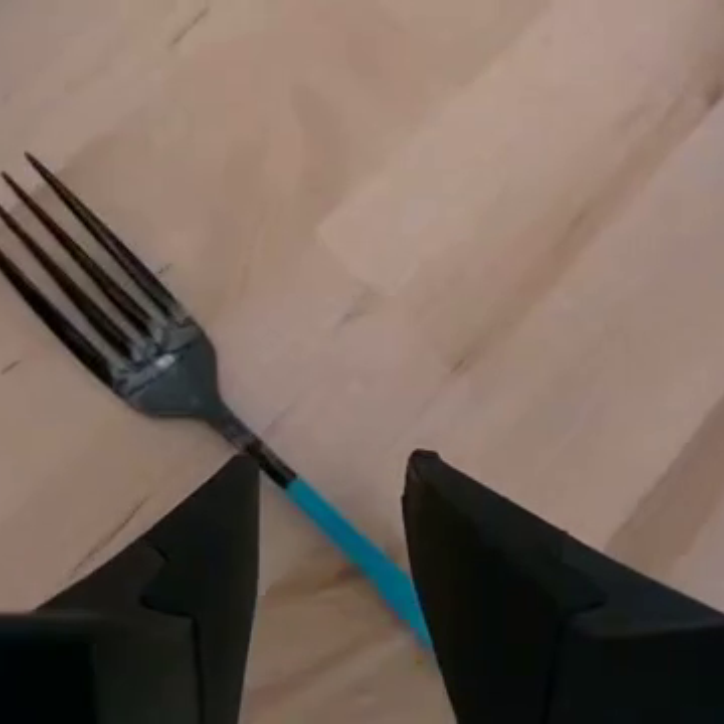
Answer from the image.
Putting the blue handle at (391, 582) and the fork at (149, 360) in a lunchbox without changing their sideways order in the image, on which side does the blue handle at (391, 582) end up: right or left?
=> Right.
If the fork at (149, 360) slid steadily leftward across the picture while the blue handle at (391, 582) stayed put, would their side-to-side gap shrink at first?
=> No.
